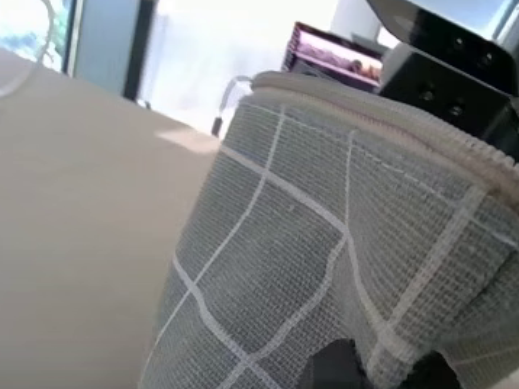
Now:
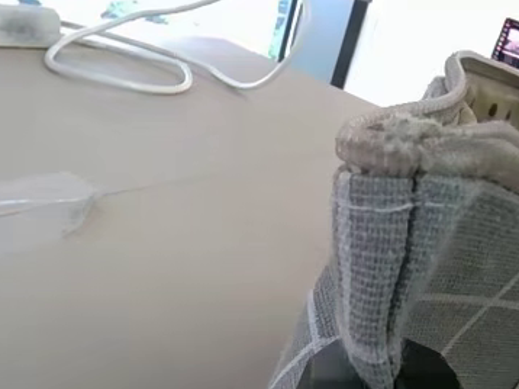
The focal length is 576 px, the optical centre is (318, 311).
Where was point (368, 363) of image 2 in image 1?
moved
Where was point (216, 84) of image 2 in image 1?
out of view
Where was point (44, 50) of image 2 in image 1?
out of view
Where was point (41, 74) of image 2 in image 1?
out of view
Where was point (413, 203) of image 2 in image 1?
moved
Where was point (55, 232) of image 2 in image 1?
out of view
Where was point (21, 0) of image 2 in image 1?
out of view
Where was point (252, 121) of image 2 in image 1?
out of view
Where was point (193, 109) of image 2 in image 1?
out of view
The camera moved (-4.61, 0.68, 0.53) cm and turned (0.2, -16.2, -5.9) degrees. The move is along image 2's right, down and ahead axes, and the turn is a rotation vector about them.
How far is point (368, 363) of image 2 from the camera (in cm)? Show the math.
Same point in image 1: it moved, so can't triangulate
Depth ≈ 7.3 cm
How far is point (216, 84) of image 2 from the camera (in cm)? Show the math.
Same point in image 1: out of view, so can't triangulate
Depth ≈ 56.0 cm
